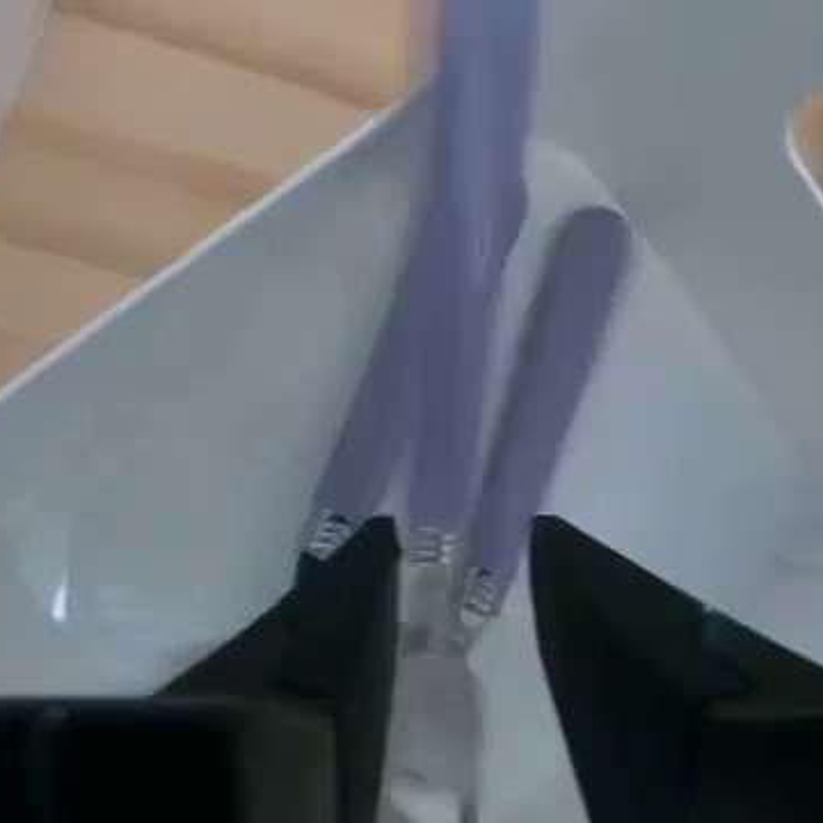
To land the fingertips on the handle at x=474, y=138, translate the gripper 6 mm right, 56 mm up and 84 mm forward.
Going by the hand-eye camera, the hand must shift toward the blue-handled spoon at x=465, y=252 up.
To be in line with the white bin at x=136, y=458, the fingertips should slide 70 mm left.
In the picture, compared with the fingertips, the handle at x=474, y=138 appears higher.
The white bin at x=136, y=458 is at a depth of 163 mm.
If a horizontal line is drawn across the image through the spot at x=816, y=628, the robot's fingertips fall above it.
